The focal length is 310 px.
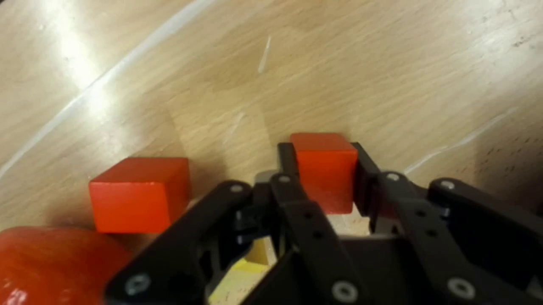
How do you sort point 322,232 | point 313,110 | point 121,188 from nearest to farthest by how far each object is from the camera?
point 322,232, point 121,188, point 313,110

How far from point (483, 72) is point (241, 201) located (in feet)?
0.47

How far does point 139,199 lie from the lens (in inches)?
5.70

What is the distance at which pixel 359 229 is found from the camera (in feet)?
0.62

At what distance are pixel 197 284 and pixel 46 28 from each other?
0.514 feet

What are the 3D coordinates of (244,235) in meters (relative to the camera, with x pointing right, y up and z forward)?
(-0.011, -0.031, 0.119)

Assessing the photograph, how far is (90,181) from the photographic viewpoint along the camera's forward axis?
0.14m

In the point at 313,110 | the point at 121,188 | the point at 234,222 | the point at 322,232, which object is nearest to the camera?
the point at 322,232

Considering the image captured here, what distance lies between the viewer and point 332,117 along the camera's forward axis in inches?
6.67

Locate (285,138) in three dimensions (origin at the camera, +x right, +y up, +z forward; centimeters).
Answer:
(0.7, 0.9, 17.4)

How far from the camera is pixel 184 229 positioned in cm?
9.5

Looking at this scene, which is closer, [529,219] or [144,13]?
[529,219]

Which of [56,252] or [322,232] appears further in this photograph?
[56,252]

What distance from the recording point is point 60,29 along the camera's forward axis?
15.9cm

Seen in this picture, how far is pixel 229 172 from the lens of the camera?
0.18 m

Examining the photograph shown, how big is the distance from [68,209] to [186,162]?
8.2cm

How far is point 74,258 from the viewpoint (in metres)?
0.14

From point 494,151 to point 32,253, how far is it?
0.24 m

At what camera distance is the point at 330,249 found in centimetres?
7.8

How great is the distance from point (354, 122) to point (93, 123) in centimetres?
14.4

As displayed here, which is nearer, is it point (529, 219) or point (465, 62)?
point (529, 219)

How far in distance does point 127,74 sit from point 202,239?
0.376ft

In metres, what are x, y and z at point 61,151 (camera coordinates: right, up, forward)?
(-0.121, 0.002, 0.178)
